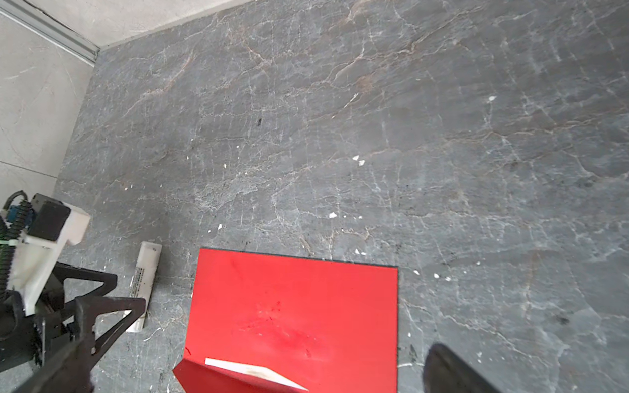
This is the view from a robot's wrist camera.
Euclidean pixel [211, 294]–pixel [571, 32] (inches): 14.7
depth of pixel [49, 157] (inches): 26.2
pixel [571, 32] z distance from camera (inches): 10.5
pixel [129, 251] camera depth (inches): 17.5
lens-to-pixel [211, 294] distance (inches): 14.2
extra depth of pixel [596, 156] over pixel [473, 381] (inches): 6.4
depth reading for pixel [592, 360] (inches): 9.0
